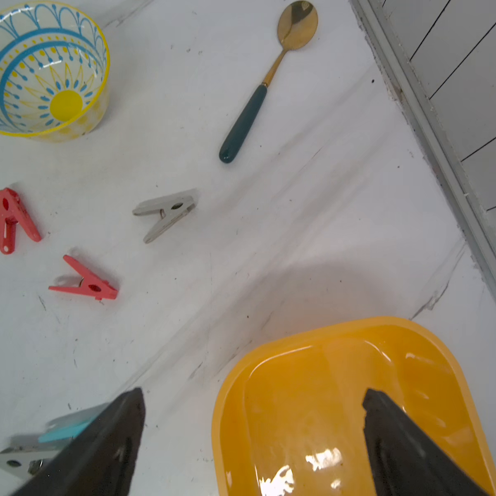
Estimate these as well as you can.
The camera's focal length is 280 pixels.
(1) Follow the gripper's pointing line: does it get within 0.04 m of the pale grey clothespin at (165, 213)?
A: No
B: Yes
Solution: A
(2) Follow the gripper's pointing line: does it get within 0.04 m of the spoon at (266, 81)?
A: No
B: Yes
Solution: A
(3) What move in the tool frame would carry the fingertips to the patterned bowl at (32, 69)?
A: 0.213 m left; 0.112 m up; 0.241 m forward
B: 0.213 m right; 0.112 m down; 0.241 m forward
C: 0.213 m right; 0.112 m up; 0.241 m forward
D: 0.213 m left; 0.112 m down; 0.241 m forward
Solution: A
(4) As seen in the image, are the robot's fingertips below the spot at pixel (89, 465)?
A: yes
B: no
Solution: B
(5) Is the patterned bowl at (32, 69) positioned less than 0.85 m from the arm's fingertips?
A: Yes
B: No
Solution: A
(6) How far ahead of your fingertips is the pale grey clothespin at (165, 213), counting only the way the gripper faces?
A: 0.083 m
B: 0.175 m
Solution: B
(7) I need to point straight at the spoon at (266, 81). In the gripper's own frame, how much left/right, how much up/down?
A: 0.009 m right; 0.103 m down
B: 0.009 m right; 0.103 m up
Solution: B
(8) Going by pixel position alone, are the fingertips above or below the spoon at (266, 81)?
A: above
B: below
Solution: B
